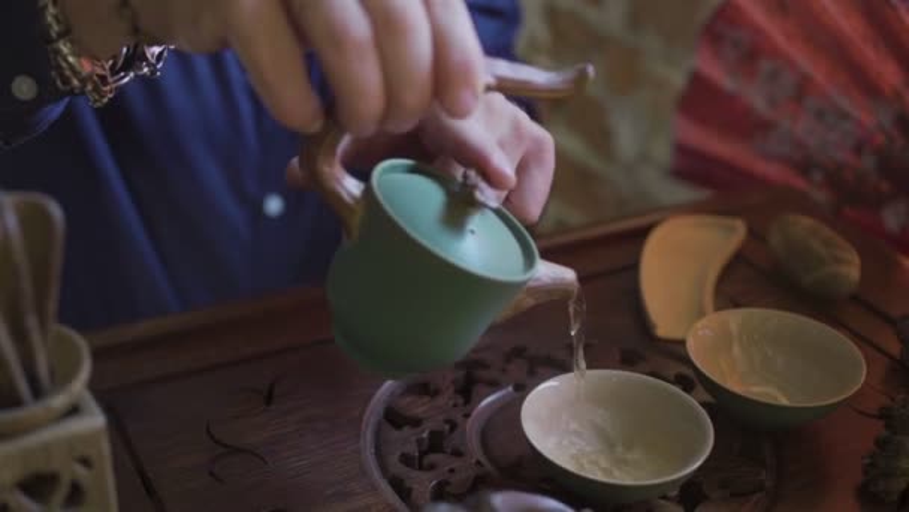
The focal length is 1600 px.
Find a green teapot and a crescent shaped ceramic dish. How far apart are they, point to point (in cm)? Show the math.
Green teapot: at (429, 250), depth: about 61.0 cm
Crescent shaped ceramic dish: at (685, 270), depth: about 88.1 cm
Offset in the image plane: about 13.7 cm
Depth offset = 88.1 - 61.0 = 27.1 cm
Straight-line distance = sqrt(offset in the image plane^2 + depth offset^2) = sqrt(13.7^2 + 27.1^2) = 30.4 cm
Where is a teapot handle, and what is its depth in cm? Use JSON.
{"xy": [334, 135], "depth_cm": 64.9}
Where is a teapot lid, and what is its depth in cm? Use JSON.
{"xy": [453, 222], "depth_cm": 63.8}
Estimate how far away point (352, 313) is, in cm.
65.7
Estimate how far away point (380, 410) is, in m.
0.75
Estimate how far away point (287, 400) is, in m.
0.75
